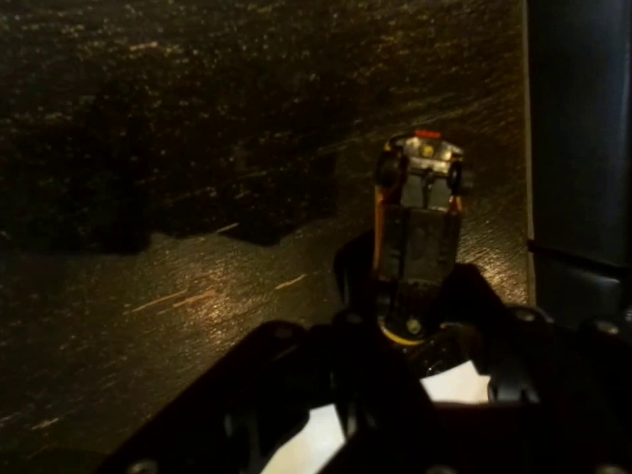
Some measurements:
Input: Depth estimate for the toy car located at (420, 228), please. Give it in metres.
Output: 0.152 metres.
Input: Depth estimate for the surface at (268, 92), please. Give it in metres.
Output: 0.183 metres.
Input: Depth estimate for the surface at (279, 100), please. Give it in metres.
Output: 0.186 metres.
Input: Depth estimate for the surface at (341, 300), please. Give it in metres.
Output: 0.223 metres.
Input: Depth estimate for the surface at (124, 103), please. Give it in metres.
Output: 0.160 metres.
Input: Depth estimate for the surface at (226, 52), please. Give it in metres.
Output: 0.172 metres.
